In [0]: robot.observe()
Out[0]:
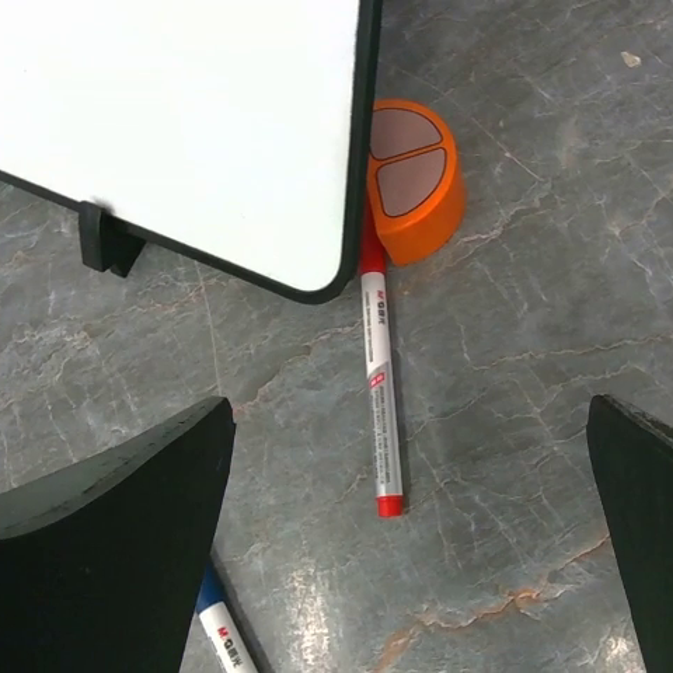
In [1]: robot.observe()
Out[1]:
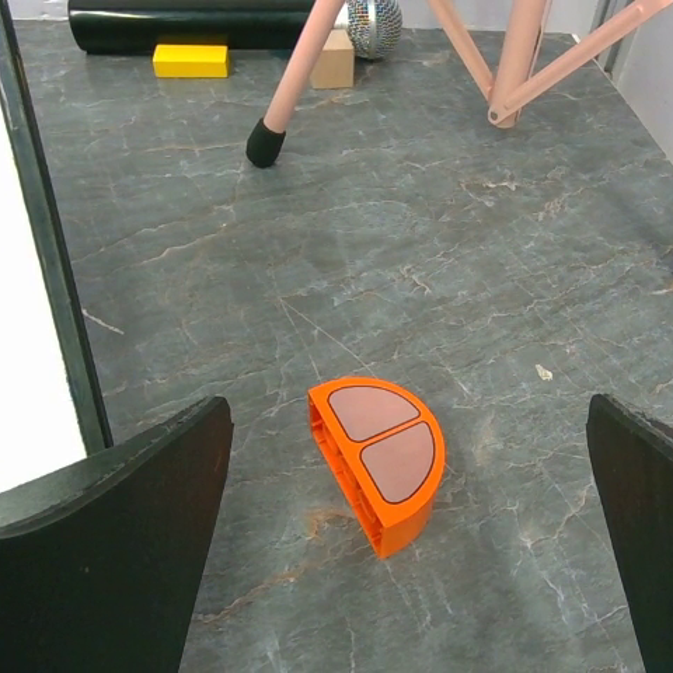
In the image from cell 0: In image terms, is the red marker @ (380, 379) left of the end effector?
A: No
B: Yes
B
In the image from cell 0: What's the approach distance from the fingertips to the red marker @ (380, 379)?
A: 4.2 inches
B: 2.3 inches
B
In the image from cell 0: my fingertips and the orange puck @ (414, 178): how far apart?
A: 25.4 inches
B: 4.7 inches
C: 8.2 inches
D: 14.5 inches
B
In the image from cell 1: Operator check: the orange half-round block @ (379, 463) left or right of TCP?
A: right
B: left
B
